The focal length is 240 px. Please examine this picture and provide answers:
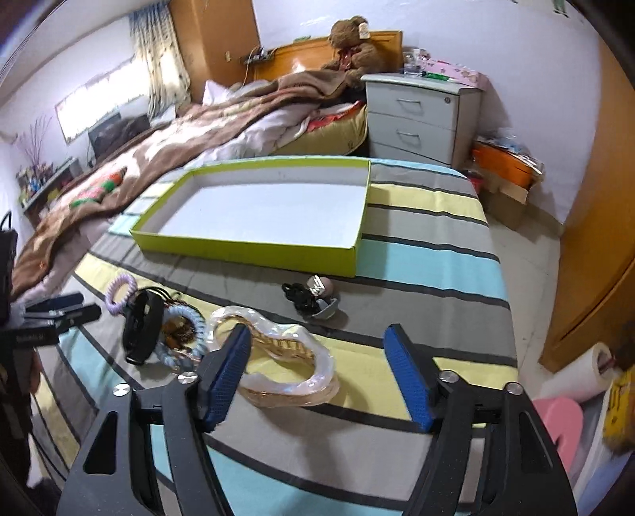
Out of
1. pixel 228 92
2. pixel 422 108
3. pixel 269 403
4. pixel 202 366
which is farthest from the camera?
pixel 228 92

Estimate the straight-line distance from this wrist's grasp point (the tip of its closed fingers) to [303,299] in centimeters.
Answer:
4.5

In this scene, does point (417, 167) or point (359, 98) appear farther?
point (359, 98)

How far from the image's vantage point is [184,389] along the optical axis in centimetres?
6.5

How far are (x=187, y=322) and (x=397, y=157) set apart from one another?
99.5 centimetres

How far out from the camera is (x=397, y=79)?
0.661 m

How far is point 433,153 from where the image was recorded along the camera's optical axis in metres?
0.777

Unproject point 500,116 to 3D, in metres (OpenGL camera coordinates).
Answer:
(0.870, 0.707, -0.730)

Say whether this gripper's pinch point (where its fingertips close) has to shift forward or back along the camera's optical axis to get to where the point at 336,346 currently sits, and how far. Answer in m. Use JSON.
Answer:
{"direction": "forward", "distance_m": 0.029}

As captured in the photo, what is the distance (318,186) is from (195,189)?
20.3 cm

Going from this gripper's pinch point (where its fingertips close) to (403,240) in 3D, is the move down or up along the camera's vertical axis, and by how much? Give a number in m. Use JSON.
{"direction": "up", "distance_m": 0.061}

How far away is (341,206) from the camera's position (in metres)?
0.259

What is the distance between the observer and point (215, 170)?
32.1 centimetres

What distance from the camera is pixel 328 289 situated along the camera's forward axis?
0.576 ft

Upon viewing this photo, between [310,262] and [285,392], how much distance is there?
105 millimetres

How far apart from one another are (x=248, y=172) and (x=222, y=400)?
0.304 m

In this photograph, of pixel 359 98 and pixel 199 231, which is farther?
pixel 359 98

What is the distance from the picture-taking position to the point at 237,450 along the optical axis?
11.5cm

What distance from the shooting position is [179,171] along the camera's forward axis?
1.432ft

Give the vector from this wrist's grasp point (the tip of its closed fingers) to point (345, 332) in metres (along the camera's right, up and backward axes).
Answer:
(0.020, -0.009, -0.035)

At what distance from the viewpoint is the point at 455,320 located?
0.155m

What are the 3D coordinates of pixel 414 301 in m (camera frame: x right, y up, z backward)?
(0.074, -0.026, -0.172)

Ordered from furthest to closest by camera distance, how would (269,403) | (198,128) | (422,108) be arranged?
(198,128), (422,108), (269,403)

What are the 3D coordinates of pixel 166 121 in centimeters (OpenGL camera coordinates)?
(-145.8, 142.1, -174.6)

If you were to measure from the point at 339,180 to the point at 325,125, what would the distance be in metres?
0.708

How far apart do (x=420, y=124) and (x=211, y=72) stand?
183.2cm

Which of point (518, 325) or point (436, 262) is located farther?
point (518, 325)
